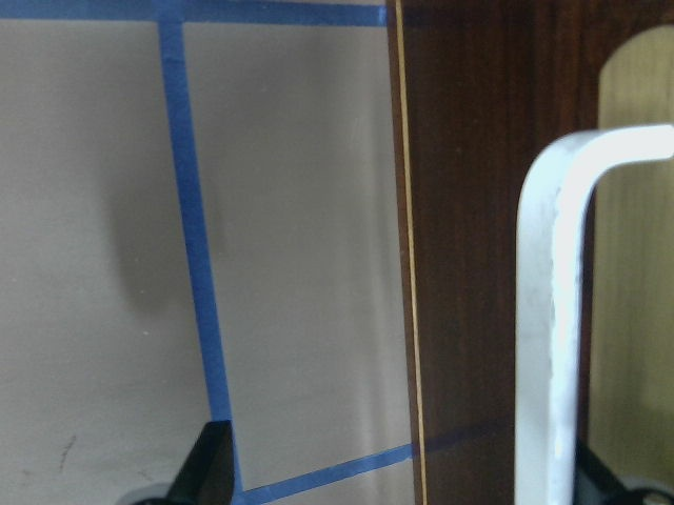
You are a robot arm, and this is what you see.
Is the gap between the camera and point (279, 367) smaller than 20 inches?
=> yes
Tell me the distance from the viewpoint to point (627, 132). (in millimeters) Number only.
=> 120
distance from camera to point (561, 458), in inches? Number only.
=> 4.8
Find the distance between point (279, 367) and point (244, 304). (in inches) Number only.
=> 1.5
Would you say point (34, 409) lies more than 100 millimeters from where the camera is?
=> yes
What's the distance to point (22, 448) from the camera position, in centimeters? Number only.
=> 21.7
